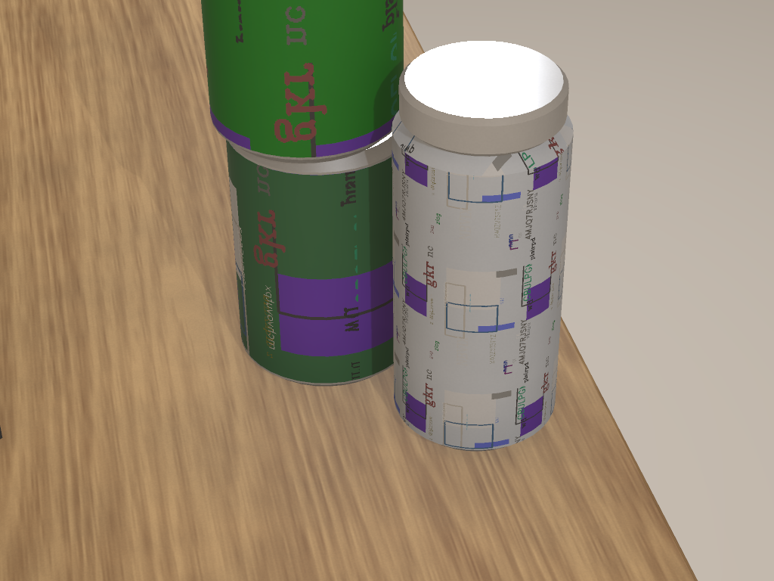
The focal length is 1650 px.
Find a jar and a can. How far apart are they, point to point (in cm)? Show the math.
Jar: pixel (479, 242), depth ≈ 57.8 cm
Can: pixel (315, 264), depth ≈ 63.6 cm
Gap in the image plane ≈ 6.0 cm
Depth gap = 63.6 − 57.8 = 5.8 cm
Straight-line distance = √(gap in the image plane² + depth gap²) = √(6.0² + 5.8²) = 8.3 cm
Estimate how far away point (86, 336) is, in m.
0.71
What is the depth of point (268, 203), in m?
0.63
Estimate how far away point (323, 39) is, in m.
0.57
